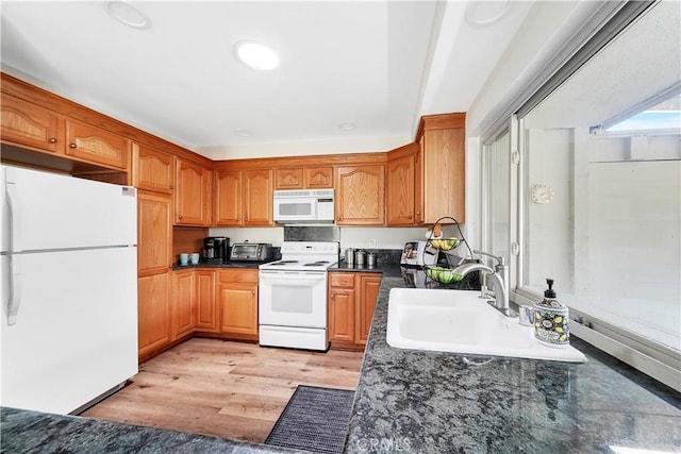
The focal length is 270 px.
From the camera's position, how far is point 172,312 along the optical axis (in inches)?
107

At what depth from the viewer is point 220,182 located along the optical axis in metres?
3.41

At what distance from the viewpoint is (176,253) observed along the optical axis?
3074 millimetres

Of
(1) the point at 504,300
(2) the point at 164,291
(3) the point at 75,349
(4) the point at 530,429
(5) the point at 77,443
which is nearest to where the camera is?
(5) the point at 77,443

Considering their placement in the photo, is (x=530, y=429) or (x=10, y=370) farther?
(x=10, y=370)

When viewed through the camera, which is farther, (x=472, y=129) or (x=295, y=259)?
(x=295, y=259)

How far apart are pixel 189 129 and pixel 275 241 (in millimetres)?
1608

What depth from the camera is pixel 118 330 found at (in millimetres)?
1981

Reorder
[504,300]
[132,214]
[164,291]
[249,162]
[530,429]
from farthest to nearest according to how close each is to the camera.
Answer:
[249,162] > [164,291] > [132,214] > [504,300] > [530,429]

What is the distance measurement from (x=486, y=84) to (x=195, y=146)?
11.2ft

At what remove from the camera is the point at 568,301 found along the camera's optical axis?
1.16 m

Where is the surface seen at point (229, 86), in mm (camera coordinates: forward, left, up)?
(2039, 843, 1065)

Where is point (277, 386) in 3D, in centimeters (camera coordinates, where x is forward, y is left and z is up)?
(214, 50, -127)

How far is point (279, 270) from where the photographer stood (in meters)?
2.84

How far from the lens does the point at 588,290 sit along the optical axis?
1.15 metres

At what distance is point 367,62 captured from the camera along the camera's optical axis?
5.69ft

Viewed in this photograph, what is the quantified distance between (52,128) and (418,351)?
260 centimetres

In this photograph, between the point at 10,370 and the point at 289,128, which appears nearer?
the point at 10,370

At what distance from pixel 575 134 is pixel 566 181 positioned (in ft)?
0.70

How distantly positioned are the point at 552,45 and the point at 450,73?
61cm

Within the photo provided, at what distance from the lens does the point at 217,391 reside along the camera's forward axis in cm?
206

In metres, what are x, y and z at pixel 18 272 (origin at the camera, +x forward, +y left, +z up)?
(1.44, 1.72, -0.24)

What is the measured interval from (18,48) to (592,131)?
314 centimetres
